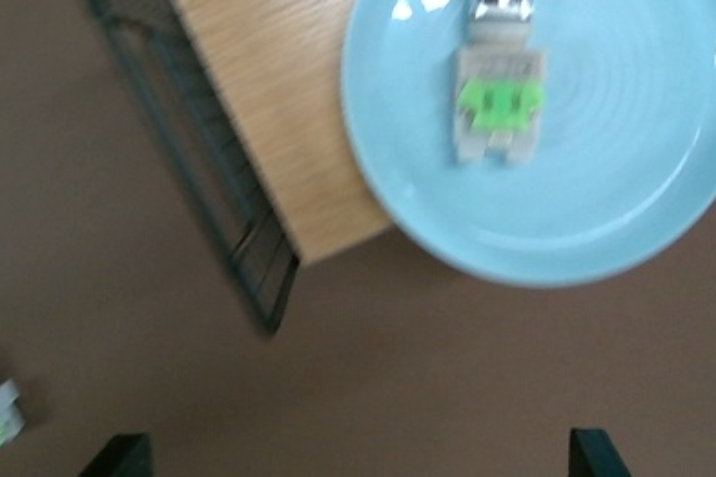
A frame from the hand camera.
Q1. How far sideways must you move the gripper to be aligned with the plate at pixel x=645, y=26, in centimetres? A rough figure will do. Answer in JSON. Positive means right.
A1. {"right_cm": 11}

Q2. If we only count the gripper's forward direction, how far is the plate from the fingertips, in centimetres? A rough figure will do. Answer in JSON.
A2. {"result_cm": 15}

Q3. in gripper-cam coordinates, is the plate an up move or a down move? Answer in JSON.
A3. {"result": "up"}

